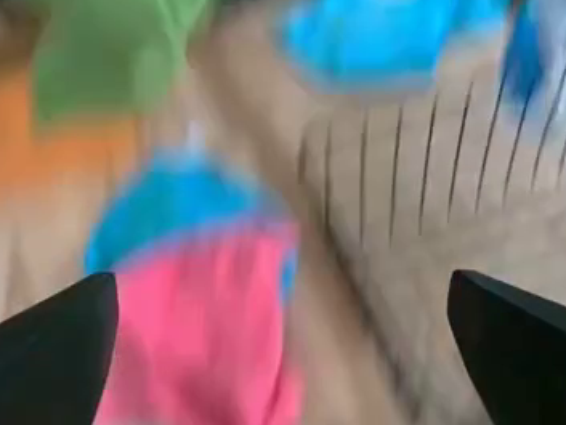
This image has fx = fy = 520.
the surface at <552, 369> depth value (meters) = 0.080
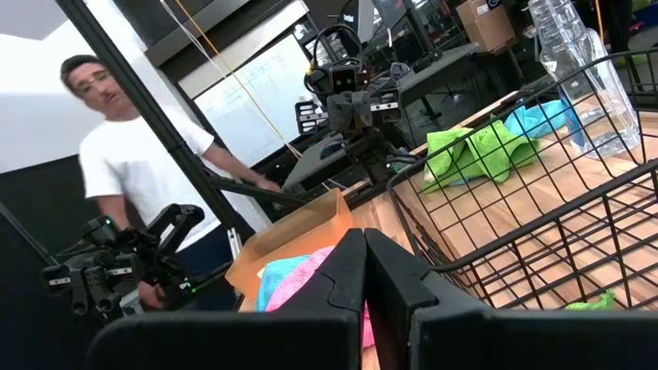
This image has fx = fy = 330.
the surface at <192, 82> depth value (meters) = 3.671
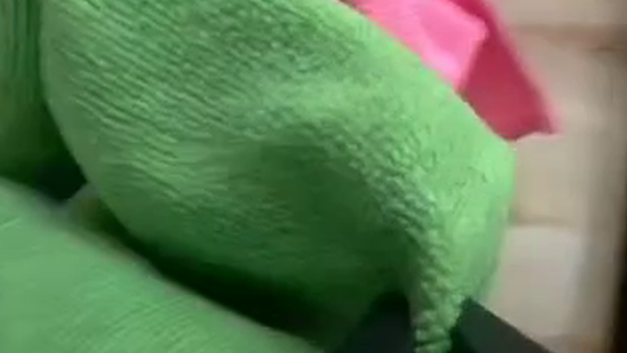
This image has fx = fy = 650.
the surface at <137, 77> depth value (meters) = 0.112
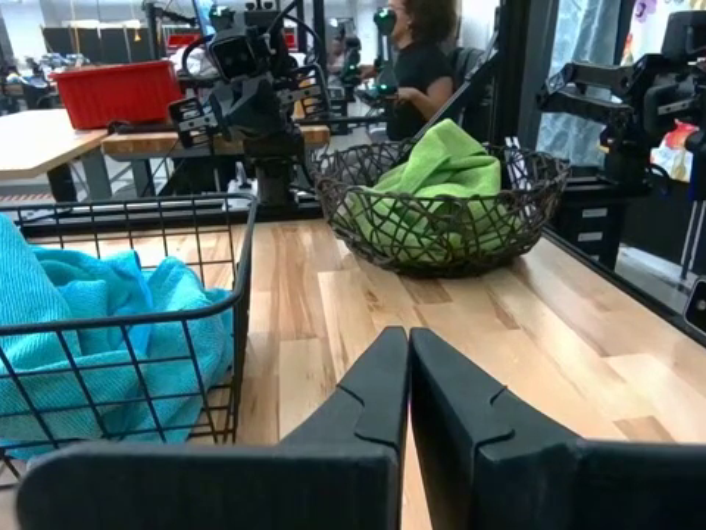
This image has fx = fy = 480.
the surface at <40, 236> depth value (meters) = 0.710
